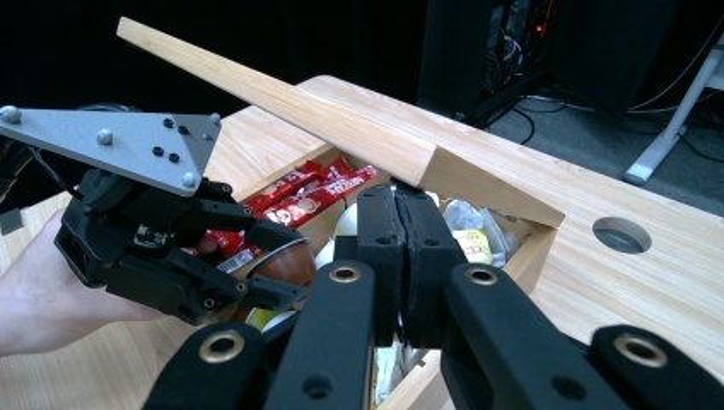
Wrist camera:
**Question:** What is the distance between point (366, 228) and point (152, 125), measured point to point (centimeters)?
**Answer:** 14 cm

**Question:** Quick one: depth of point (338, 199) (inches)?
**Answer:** 13 in

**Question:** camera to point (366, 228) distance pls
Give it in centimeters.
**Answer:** 9 cm

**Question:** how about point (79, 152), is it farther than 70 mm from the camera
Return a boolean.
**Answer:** True

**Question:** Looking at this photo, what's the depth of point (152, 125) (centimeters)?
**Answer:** 18 cm

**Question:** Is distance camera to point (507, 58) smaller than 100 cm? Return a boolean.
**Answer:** False

